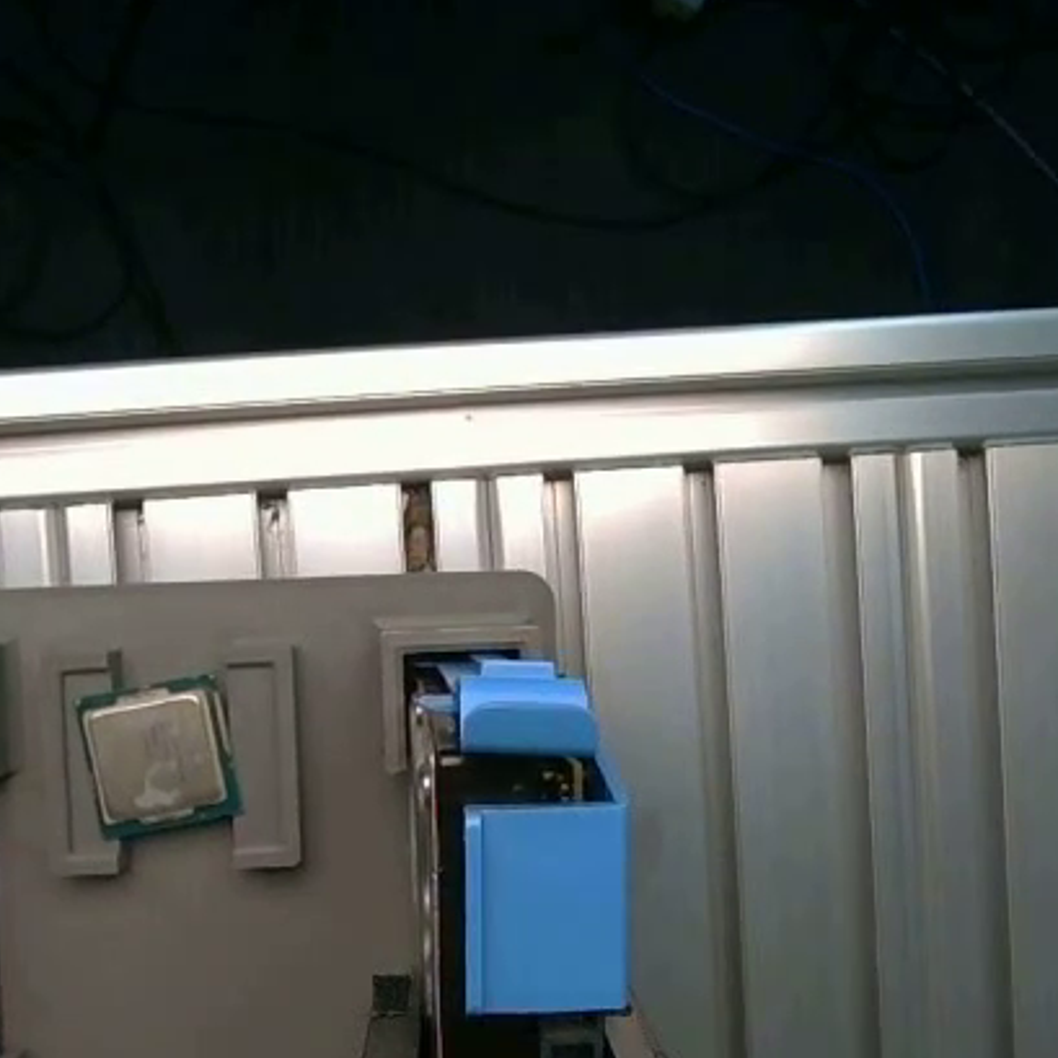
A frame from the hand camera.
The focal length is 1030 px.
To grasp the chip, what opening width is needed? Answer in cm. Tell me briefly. 3.6cm or so.
